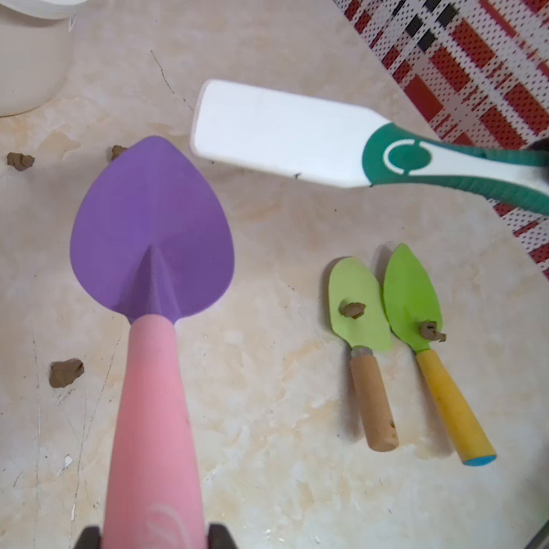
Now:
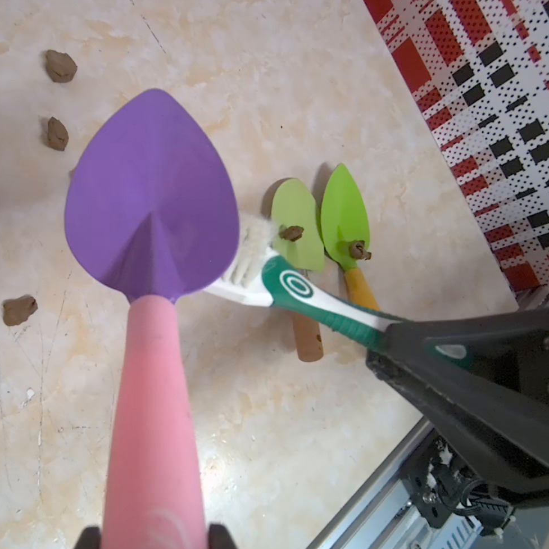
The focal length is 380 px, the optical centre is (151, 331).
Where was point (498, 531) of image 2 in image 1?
out of view
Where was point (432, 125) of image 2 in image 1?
[501, 211]
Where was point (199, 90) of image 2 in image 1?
[250, 178]
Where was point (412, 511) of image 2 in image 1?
out of view
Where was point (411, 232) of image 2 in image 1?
[490, 316]
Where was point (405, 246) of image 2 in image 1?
[486, 331]
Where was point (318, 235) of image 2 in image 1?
[383, 314]
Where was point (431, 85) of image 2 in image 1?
hidden
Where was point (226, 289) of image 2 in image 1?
moved
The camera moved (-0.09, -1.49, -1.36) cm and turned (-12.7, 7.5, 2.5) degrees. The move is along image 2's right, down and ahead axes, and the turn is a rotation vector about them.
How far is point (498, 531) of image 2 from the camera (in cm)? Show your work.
In image 1: out of view, so can't triangulate
Depth ≈ 43.6 cm
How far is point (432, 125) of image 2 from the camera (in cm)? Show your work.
In image 1: (501, 211)
Lens distortion: small, but non-square pixels can throw off triangulation
Depth ≈ 58.6 cm
